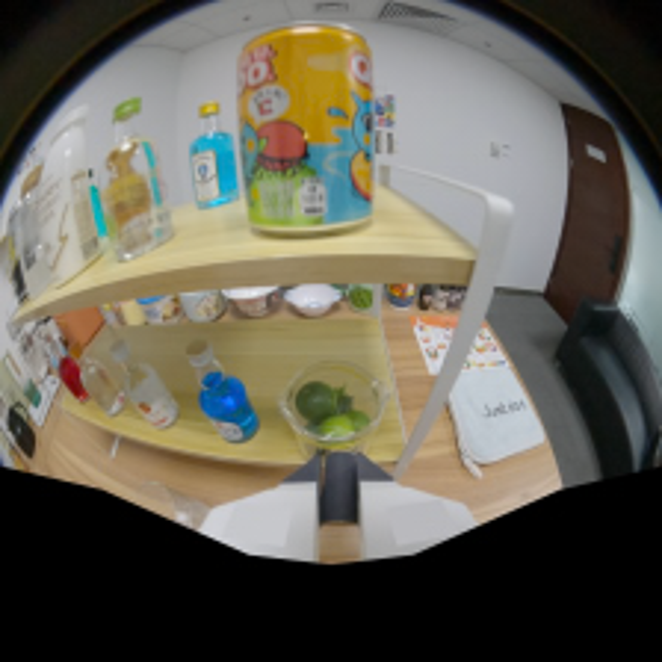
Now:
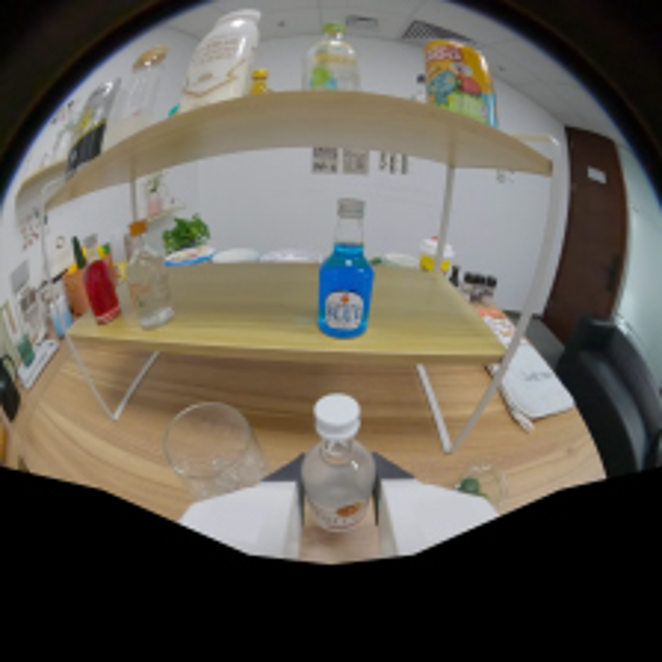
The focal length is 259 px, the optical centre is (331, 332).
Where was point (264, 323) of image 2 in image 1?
[181, 420]
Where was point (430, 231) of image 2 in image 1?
hidden
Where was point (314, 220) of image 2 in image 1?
hidden
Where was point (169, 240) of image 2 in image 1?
hidden
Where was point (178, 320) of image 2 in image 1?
[128, 409]
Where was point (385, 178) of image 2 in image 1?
hidden
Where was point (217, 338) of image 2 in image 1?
[151, 434]
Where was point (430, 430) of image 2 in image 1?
hidden
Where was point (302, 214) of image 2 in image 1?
hidden
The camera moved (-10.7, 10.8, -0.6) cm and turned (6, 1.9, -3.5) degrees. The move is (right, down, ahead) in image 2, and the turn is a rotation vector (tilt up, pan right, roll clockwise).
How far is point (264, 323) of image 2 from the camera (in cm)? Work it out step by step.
Same point in image 1: (181, 420)
Lens distortion: too large to triangulate
Depth by eye ≈ 20.8 cm
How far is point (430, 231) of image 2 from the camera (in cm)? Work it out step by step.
Same point in image 1: hidden, so can't triangulate
Depth by eye ≈ 184.4 cm
